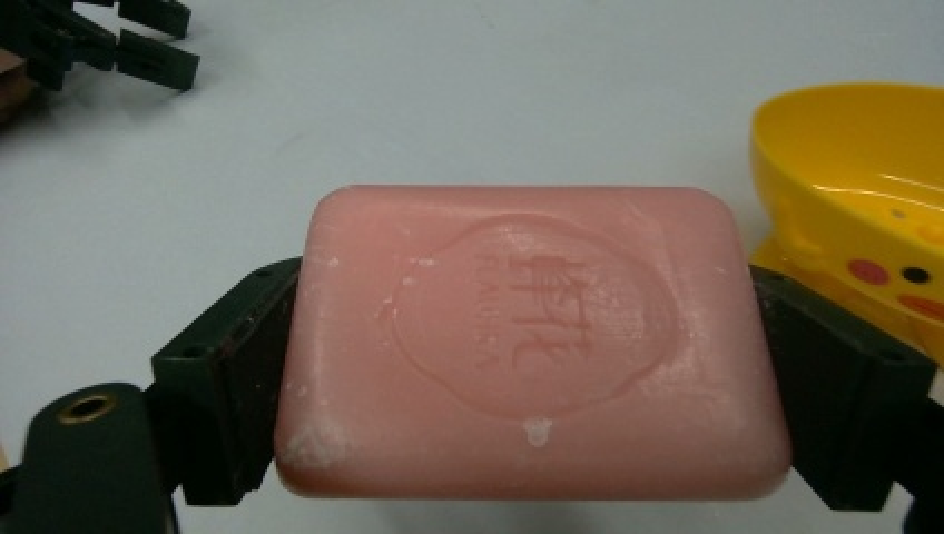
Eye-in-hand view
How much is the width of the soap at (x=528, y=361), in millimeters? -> ~49mm
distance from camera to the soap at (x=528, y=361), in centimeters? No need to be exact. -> ~7cm
